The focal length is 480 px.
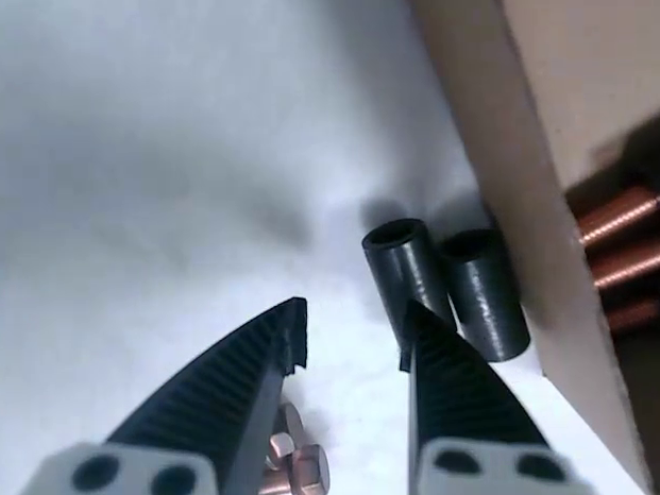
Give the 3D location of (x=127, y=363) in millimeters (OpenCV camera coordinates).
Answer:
(-64, 37, 154)

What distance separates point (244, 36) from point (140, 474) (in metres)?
0.102

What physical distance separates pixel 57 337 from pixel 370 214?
0.103 meters

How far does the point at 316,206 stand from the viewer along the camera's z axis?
0.458ft

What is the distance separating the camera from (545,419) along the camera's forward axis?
0.173 metres

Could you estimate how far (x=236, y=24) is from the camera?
122 mm

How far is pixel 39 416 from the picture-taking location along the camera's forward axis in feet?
0.516

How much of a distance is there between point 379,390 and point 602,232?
0.085 metres

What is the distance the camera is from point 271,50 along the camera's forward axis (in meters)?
0.125

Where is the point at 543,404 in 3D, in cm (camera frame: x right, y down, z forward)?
(7.6, 5.6, 17.1)

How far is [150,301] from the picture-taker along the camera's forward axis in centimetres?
14.7

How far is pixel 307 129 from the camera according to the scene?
0.432 feet

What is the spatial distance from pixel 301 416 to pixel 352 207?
2.98 inches

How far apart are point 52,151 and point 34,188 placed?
12mm

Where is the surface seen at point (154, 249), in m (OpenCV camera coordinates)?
(-0.051, 0.000, 0.142)

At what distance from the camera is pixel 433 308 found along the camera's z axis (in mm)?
136

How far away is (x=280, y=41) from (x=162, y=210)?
57 millimetres

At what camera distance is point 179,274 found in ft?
0.476
